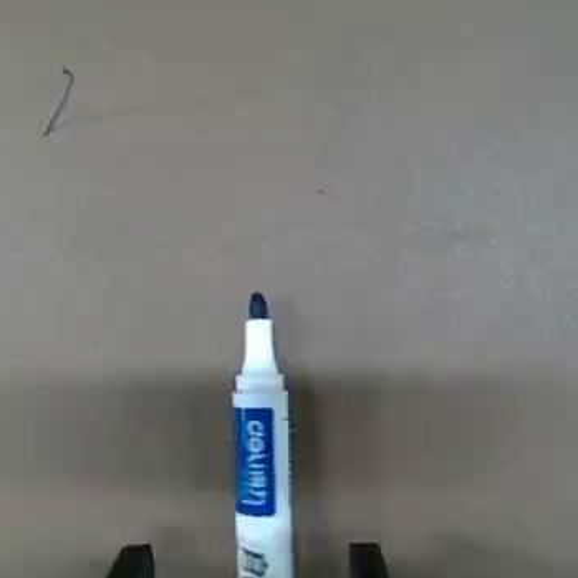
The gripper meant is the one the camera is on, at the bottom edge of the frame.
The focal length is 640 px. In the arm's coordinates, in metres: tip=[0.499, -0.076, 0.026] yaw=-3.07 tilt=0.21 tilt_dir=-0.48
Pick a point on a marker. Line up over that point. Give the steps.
Marker: pixel (262, 489)
Spot straight below the gripper: (255, 568)
Error right in the image ~ 0.002 m
Error up in the image ~ 0.020 m
Image right, in the arm's axes = (cos(yaw), sin(yaw)) = (cos(-3.07), sin(-3.07)) = (-0.997, -0.072)
Image up, in the arm's axes = (-sin(yaw), cos(yaw)) = (0.072, -0.997)
Move = error right * image right + error up * image up = 0.002 * (-0.997, -0.072) + 0.020 * (0.072, -0.997) = (-0.001, -0.020) m
Target = tip + move = (0.499, -0.076) + (-0.001, -0.020) = (0.498, -0.096) m
Distance to move = sqrt((-0.001)**2 + (-0.020)**2) = 0.02002 m
Lined up to begin with (within 0.02 m)? 0.02002 >= 0.02, so no
